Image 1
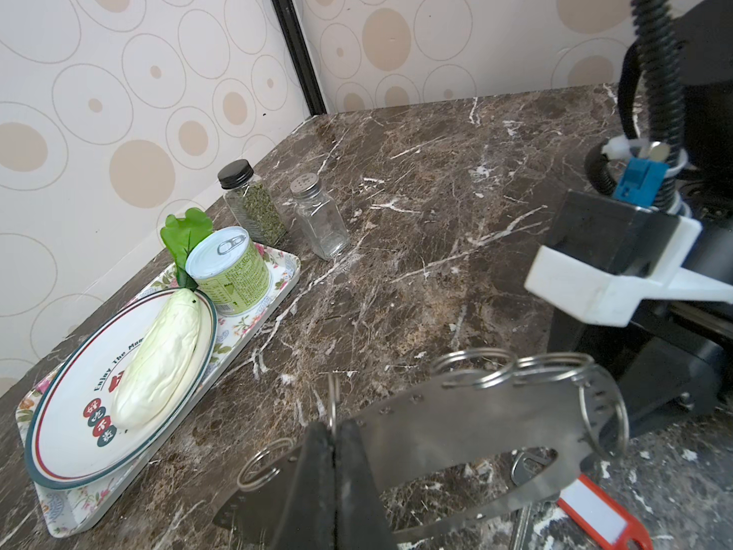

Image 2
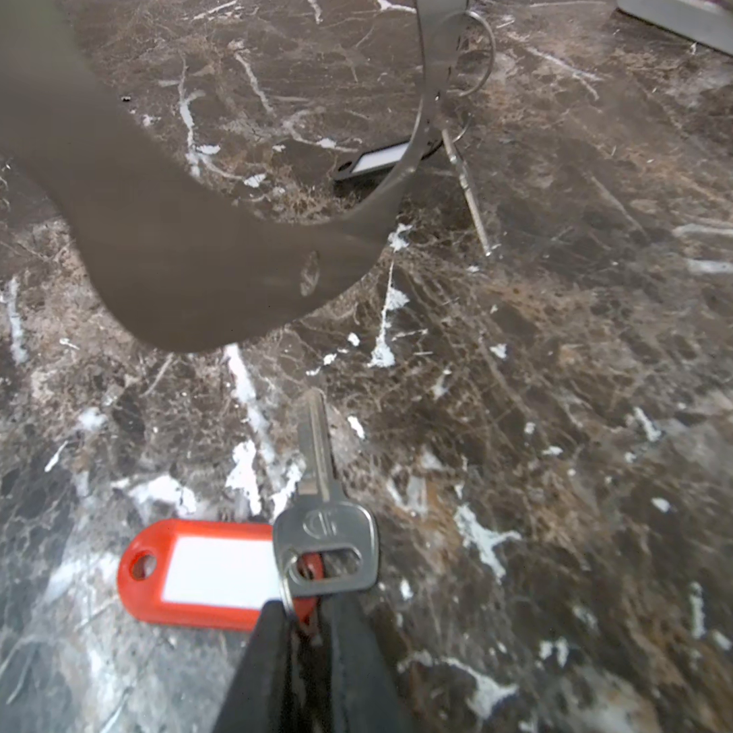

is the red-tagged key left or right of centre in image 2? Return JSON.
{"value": "left"}
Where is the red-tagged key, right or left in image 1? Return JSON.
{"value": "right"}
